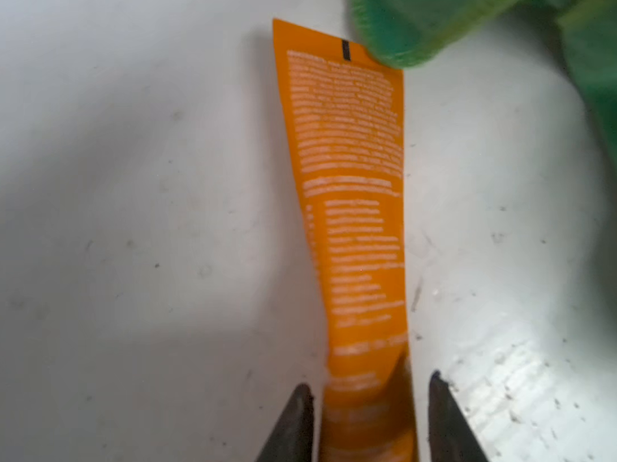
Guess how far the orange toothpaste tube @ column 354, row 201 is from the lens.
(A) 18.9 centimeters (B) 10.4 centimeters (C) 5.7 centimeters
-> (B) 10.4 centimeters
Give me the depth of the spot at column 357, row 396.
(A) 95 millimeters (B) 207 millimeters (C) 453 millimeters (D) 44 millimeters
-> (A) 95 millimeters
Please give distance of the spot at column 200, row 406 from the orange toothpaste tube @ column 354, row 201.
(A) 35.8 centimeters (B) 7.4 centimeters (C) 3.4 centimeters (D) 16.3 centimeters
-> (B) 7.4 centimeters
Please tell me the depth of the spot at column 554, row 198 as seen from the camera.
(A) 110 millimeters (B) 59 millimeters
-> (A) 110 millimeters
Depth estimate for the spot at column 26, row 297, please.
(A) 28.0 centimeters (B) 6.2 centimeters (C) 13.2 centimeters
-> (C) 13.2 centimeters
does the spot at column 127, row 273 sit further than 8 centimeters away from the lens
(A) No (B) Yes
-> (B) Yes
